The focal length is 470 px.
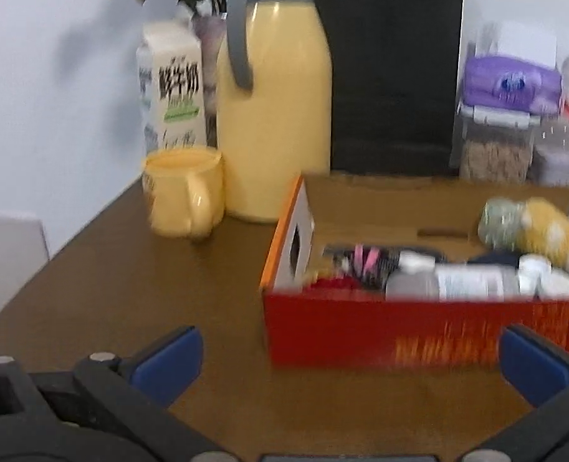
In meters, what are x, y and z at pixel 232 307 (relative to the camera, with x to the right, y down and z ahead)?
(-0.046, 0.066, 0.400)

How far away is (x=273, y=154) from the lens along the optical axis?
51.5 centimetres

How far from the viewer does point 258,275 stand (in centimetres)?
44.4

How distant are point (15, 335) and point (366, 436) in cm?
30.5

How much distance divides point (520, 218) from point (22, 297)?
1.579 ft

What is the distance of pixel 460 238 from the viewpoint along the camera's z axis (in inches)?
19.44

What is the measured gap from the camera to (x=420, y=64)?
22.60 inches

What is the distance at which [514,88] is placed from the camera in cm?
53.5

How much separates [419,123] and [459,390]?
1.353 ft

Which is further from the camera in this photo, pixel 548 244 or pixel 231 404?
pixel 548 244

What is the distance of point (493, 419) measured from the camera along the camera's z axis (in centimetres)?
26.7

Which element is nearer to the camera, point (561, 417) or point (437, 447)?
point (561, 417)

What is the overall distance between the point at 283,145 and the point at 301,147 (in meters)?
0.023

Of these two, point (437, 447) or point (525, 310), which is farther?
point (525, 310)

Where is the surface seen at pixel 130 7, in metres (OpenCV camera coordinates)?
(-0.278, -0.379, 0.710)

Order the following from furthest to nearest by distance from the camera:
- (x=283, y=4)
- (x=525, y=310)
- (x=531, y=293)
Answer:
(x=283, y=4)
(x=531, y=293)
(x=525, y=310)

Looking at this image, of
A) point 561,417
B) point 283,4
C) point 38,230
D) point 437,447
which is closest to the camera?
point 561,417

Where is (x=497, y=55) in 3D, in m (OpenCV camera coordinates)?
(0.289, -0.244, 0.562)

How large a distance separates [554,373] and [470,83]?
550mm

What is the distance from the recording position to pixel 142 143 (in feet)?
2.674

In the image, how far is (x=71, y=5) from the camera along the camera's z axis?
0.724 metres

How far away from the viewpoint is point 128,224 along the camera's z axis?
0.552 m

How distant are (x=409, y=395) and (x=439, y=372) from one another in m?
0.032
